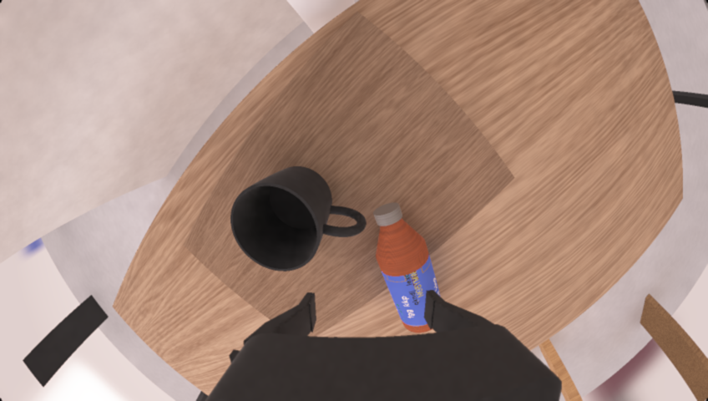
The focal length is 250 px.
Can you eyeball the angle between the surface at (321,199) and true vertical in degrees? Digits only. 2
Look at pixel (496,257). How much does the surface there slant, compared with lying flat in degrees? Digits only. 0
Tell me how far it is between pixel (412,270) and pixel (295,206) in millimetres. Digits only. 162
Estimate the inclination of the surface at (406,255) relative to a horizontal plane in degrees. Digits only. 30
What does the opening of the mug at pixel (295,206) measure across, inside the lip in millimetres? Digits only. 87
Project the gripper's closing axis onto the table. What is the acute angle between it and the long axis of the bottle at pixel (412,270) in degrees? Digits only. 69
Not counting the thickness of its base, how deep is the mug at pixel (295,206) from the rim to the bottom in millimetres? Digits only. 88
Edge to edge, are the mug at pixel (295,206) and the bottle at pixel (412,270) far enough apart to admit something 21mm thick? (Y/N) N
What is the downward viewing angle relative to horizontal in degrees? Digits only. 70
